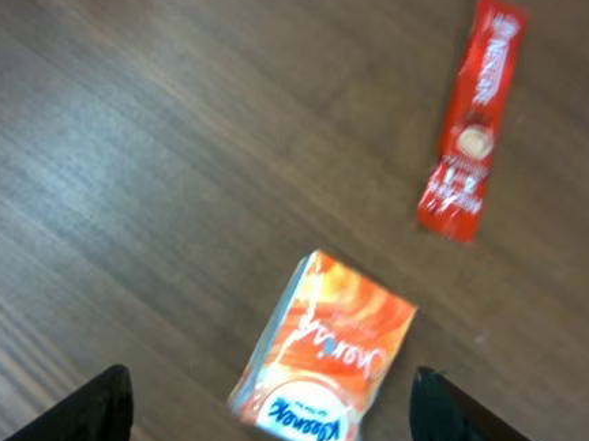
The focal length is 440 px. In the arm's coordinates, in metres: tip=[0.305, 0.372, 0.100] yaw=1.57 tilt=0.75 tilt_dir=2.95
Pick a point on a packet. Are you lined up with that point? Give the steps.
Packet: at (304, 394)
Going straight down, the gripper lands at: (230, 375)
Gap right in the image ~ 0.027 m
Gap up in the image ~ -0.006 m
Image right, in the arm's axes = (cos(yaw), sin(yaw)) = (cos(1.57), sin(1.57)) = (0.001, 1.000)
Image up, in the arm's axes = (-sin(yaw), cos(yaw)) = (-1.000, 0.001)
Move = gap right * image right + gap up * image up = 0.027 * (0.001, 1.000) + (-0.006) * (-1.000, 0.001) = (0.006, 0.027) m
New position = tip + move = (0.305, 0.372) + (0.006, 0.027) = (0.311, 0.399) m
Distance to move = sqrt(0.006**2 + 0.027**2) = 0.028 m
Lined up (within 0.02 m)? 0.028 >= 0.02, so no
